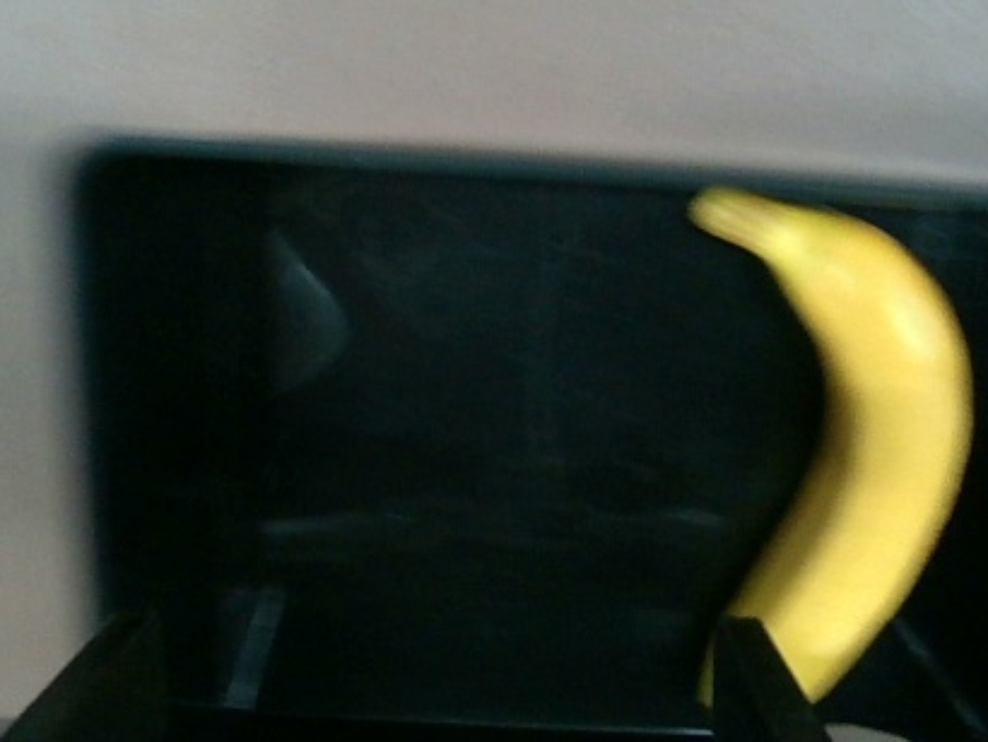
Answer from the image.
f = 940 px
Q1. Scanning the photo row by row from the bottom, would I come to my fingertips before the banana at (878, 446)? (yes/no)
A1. Yes.

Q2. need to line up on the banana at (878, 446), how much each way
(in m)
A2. right by 0.130, up by 0.009

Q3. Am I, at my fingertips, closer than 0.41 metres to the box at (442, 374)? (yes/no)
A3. Yes.

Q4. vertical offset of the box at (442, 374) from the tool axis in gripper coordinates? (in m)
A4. up by 0.027

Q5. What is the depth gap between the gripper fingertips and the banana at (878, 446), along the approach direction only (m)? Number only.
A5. 0.130

